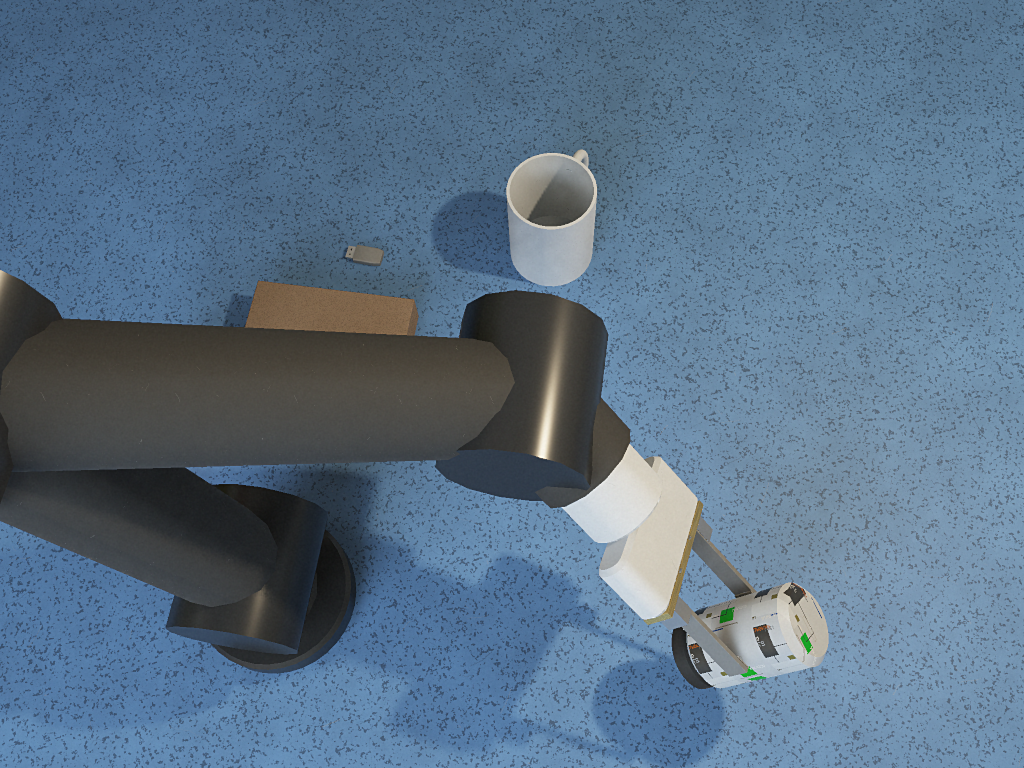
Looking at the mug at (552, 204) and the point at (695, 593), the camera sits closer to the point at (695, 593).
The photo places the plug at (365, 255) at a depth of 107.2 cm.
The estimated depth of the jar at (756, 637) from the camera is 75.0 cm.
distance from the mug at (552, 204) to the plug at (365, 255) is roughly 20.7 cm
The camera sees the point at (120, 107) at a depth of 117.1 cm.
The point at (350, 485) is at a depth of 97.9 cm.
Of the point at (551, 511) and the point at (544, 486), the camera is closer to the point at (544, 486).
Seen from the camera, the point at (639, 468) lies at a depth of 71.7 cm.
